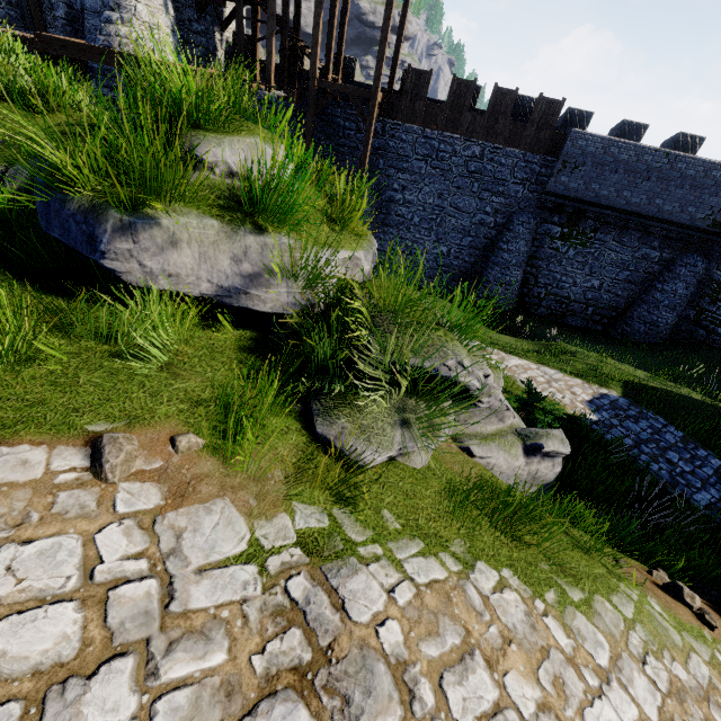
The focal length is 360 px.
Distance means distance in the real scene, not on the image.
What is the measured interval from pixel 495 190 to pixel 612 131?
310 inches

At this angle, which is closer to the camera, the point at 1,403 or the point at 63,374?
the point at 1,403

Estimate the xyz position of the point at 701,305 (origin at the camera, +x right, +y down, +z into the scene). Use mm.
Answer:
(17178, -2754, 18172)

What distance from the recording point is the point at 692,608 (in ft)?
13.2

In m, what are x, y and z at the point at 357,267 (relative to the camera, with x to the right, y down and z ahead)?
(-0.04, -1.31, 5.10)

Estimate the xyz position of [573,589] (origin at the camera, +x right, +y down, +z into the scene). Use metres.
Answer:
(1.89, 2.03, 3.19)

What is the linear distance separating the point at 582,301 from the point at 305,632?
23.0m

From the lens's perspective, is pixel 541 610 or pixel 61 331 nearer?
pixel 541 610

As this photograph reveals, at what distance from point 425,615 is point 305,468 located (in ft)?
4.21

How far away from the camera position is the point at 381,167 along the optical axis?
19.0 m

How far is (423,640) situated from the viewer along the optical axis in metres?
2.12

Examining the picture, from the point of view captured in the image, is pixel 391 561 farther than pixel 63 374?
No

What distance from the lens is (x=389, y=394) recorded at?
3557 millimetres

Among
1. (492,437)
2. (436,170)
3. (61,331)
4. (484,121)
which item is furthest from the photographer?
(436,170)

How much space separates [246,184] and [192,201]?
727 millimetres

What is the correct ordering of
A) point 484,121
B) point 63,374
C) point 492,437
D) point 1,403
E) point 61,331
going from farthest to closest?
point 484,121 → point 492,437 → point 61,331 → point 63,374 → point 1,403

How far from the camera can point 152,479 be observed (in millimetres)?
2377

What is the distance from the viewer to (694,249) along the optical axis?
1781 cm

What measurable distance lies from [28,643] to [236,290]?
2773 millimetres

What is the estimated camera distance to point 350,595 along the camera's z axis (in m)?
2.13

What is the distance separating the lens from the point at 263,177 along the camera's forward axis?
4.22 metres

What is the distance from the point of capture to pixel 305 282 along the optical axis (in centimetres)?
383

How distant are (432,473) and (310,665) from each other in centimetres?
228
